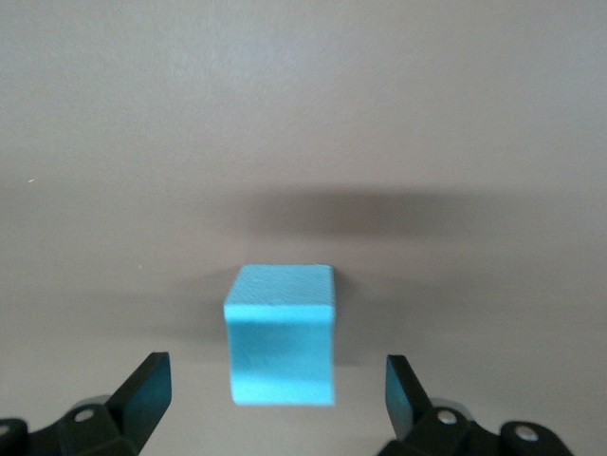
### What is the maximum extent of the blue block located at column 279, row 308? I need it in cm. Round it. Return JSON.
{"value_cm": 8}

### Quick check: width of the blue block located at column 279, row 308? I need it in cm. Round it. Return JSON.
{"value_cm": 6}

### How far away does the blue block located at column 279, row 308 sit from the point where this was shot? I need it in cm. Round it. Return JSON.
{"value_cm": 20}

